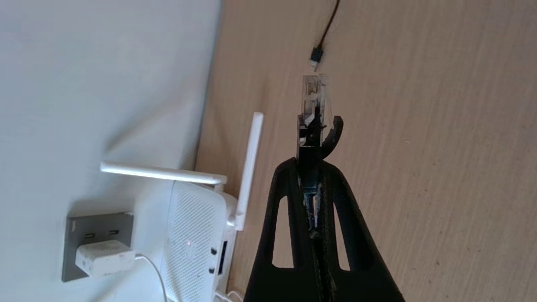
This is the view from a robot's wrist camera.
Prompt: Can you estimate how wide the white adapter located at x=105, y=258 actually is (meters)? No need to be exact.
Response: 0.04 m

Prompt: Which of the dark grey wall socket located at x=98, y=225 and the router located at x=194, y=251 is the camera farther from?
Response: the router

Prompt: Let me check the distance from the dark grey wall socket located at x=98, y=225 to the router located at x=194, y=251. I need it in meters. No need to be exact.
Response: 0.16 m

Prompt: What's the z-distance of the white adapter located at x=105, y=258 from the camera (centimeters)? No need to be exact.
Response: 42 cm

